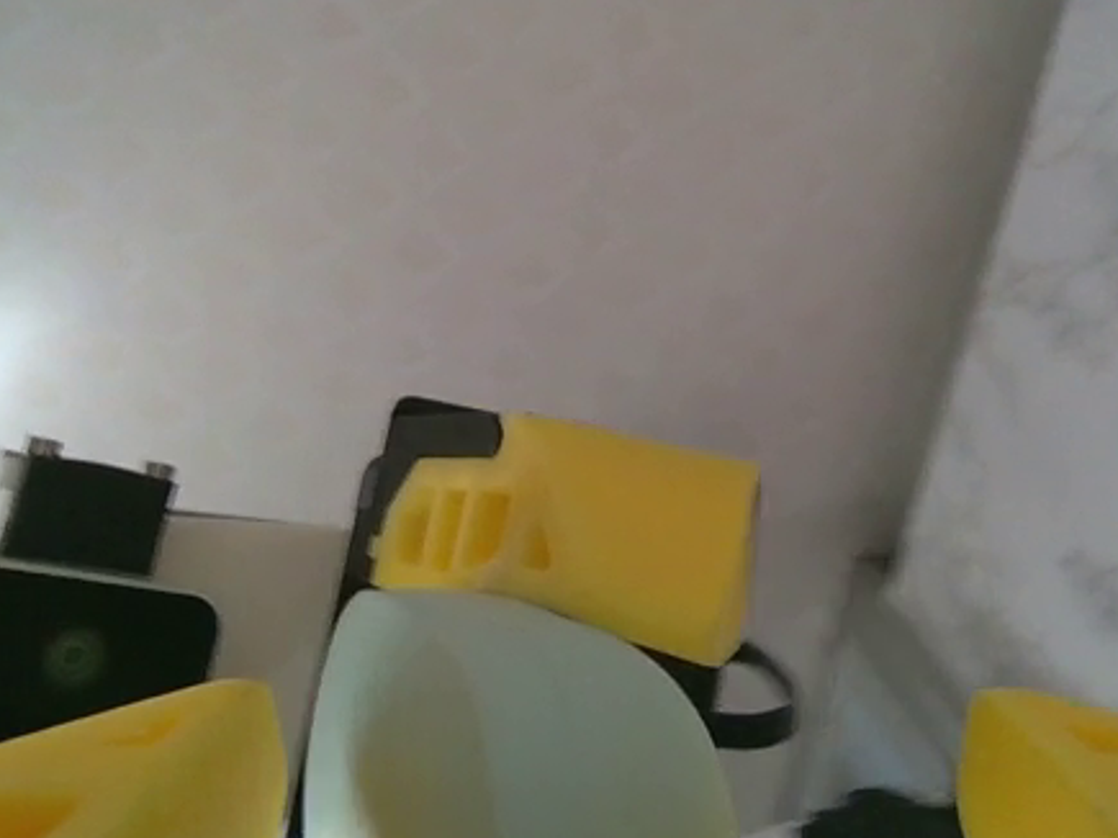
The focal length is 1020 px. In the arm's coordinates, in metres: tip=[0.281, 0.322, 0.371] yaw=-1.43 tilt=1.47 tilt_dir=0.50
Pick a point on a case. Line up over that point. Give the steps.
Case: pixel (515, 775)
Going straight down, the gripper lands at: (621, 730)
Error right in the picture ≈ 0.010 m (measured parallel to the ground, though from here the point appears left of the landing spot)
Error up in the picture ≈ -0.008 m
Picture right, in the arm's axes = (cos(yaw), sin(yaw)) = (cos(-1.43), sin(-1.43)) = (0.140, -0.990)
Picture up, in the arm's axes = (-sin(yaw), cos(yaw)) = (0.990, 0.140)
Move = error right * picture right + error up * picture up = 0.010 * (0.140, -0.990) + (-0.008) * (0.990, 0.140) = (-0.007, -0.011) m
Goal = tip + move = (0.281, 0.322) + (-0.007, -0.011) = (0.274, 0.311) m
Length of the move = sqrt((-0.007)^2 + (-0.011)^2) = 0.013 m
Already lined up (within 0.02 m)? 0.013 < 0.02, so yes
